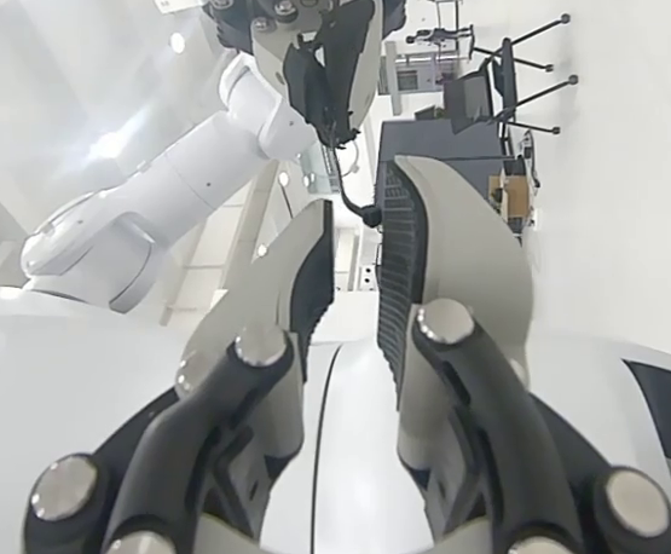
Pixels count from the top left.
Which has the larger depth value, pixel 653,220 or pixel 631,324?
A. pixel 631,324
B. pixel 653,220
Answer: A
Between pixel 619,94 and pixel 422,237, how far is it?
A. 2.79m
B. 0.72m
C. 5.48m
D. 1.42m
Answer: A
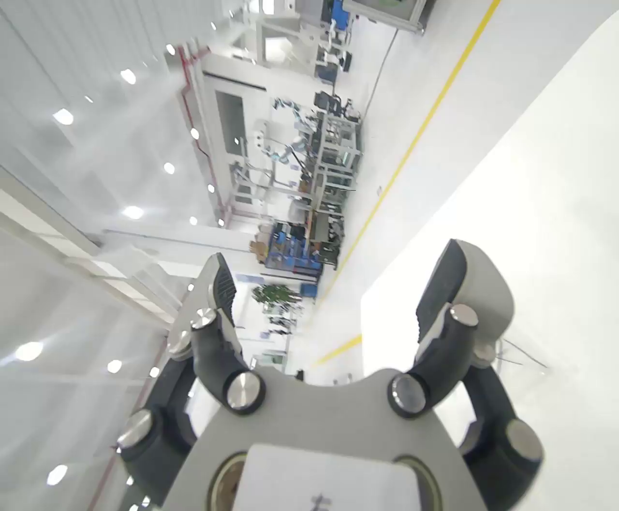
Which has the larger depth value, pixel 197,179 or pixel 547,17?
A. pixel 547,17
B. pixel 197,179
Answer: B
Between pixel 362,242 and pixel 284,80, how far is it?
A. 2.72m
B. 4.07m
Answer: B
